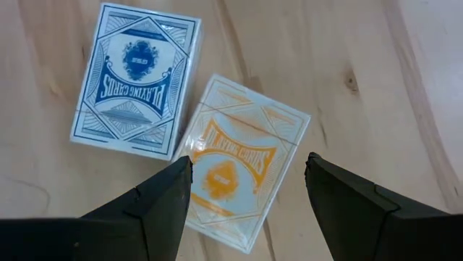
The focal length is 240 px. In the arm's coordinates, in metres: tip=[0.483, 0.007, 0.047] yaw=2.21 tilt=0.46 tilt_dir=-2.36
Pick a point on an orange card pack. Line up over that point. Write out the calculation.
Orange card pack: pixel (234, 159)
Spot straight below the gripper: (251, 164)
Error right in the image ≈ -0.010 m
Error up in the image ≈ 0.003 m
Image right, in the arm's axes = (cos(yaw), sin(yaw)) = (cos(2.21), sin(2.21)) = (-0.597, 0.803)
Image up, in the arm's axes = (-sin(yaw), cos(yaw)) = (-0.803, -0.597)
Move = error right · image right + error up · image up = -0.010 · (-0.597, 0.803) + 0.003 · (-0.803, -0.597) = (0.004, -0.010) m
Goal = tip + move = (0.483, 0.007) + (0.004, -0.010) = (0.487, -0.003) m
Distance to move = √(0.004² + (-0.010)²) = 0.011 m
Already lined up (within 0.02 m)? 0.011 < 0.02, so yes
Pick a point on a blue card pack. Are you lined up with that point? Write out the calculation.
Blue card pack: pixel (136, 78)
Spot straight below the gripper: (251, 164)
Error right in the image ≈ -0.071 m
Error up in the image ≈ 0.052 m
Image right, in the arm's axes = (cos(yaw), sin(yaw)) = (cos(2.21), sin(2.21)) = (-0.597, 0.803)
Image up, in the arm's axes = (-sin(yaw), cos(yaw)) = (-0.803, -0.597)
Move = error right · image right + error up · image up = -0.071 · (-0.597, 0.803) + 0.052 · (-0.803, -0.597) = (0.001, -0.088) m
Goal = tip + move = (0.483, 0.007) + (0.001, -0.088) = (0.484, -0.081) m
Distance to move = √(0.001² + (-0.088)²) = 0.088 m
Lined up (within 0.02 m)? 0.088 ≥ 0.02, so no
